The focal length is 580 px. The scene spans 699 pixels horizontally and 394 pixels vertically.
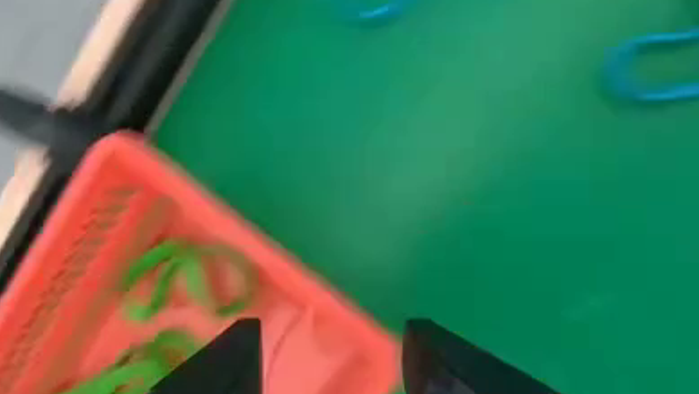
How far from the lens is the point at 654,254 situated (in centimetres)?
19.8

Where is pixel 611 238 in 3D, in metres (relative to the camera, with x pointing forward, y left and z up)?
(0.200, -0.085, -0.014)

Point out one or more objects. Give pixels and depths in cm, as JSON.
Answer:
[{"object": "orange basket", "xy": [148, 349], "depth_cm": 21.9}]

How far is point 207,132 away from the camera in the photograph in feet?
0.74

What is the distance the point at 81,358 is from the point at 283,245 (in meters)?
0.10

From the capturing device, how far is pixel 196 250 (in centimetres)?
21.9

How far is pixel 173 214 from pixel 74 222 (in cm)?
4.5

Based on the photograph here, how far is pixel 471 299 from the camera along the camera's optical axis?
0.21m

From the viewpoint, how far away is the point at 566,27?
207 millimetres

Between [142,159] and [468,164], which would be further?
[468,164]

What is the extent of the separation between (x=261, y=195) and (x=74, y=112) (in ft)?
0.26

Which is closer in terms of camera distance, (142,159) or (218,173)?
(142,159)

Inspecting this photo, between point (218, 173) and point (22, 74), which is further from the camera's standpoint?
point (22, 74)

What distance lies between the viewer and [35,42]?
3.866 feet

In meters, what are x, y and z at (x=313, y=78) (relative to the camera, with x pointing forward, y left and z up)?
(0.220, 0.014, 0.044)

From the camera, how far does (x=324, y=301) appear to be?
0.512 feet

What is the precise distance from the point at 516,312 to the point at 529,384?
0.13 metres

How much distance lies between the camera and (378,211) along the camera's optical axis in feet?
0.70
